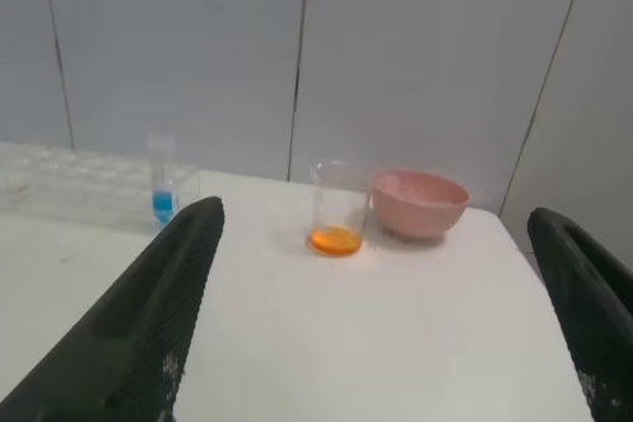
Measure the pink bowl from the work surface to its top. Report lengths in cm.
7.4 cm.

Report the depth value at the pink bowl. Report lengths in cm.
55.2 cm.

